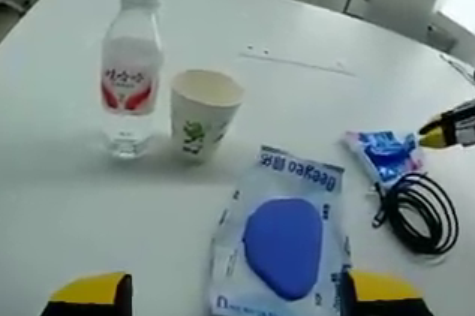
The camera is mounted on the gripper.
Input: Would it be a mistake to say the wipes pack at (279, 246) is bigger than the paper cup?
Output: No
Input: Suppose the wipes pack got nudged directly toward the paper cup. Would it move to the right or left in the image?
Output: Left
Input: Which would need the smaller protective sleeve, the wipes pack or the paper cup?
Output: The paper cup
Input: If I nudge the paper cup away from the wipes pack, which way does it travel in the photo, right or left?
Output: Left
